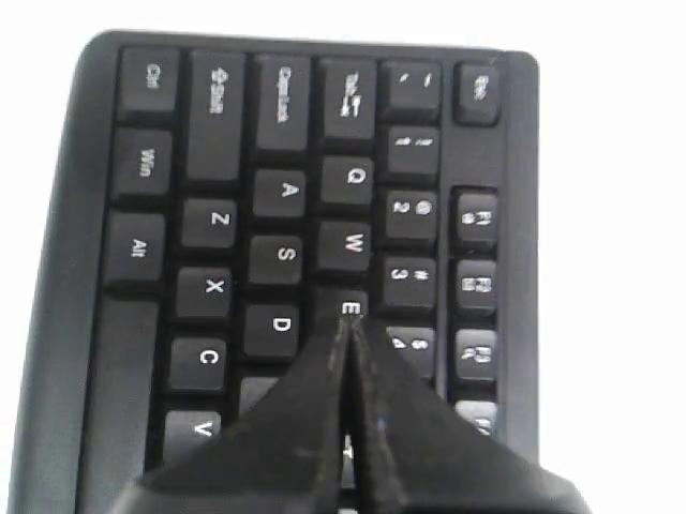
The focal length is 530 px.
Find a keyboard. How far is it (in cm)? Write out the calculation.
Position in the image: (215, 162)
Opposite edges: (41, 273), (535, 273)
Apparent size = 535 - 41 = 494 px
Actual size ≈ 14.0 cm
Distance from the camera = focal length · actual size / apparent size = 530 · 14.0 / 494 = 15.0 cm
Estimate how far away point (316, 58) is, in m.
0.157
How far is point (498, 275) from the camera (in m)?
0.151
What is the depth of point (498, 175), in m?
0.156
